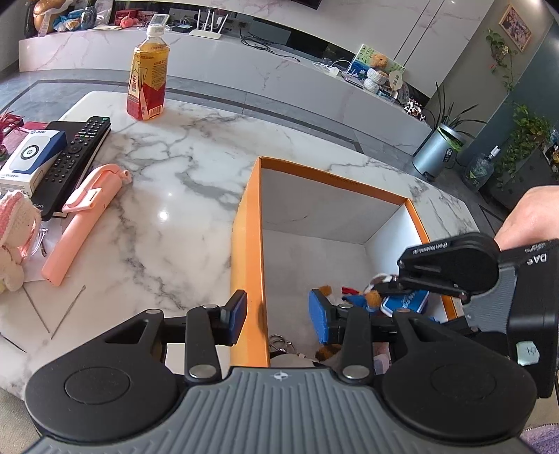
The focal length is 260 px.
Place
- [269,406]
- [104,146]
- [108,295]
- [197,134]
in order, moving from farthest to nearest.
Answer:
[197,134], [104,146], [108,295], [269,406]

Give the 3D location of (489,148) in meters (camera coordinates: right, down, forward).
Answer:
(2.260, -0.916, 2.001)

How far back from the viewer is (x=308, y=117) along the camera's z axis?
159.7 cm

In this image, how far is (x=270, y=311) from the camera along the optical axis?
287mm

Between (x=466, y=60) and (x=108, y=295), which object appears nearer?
(x=108, y=295)

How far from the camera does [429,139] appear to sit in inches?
66.16

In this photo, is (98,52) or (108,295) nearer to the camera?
(108,295)

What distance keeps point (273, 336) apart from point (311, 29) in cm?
188.4

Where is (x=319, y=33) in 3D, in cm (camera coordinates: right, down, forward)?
(28.0, -138.7, 138.5)

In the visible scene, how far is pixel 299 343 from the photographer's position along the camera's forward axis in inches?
10.89

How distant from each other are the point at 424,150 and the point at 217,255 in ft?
6.521

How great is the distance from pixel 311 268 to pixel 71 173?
14.00 inches

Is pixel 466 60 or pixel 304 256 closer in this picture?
pixel 304 256

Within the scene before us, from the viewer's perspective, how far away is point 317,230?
14.31 inches

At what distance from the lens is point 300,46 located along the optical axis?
5.002 ft

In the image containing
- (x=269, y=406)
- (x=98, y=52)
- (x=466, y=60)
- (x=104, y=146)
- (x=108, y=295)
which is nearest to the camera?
(x=269, y=406)

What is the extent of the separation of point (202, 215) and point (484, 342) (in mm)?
346

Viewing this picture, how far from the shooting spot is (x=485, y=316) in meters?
0.137

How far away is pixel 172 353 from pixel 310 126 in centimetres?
156.0

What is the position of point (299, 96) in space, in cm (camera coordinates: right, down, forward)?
(13.9, -92.2, 156.6)

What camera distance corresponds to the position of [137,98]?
1.210ft

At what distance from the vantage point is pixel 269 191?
296 mm

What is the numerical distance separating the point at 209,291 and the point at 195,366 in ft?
0.740
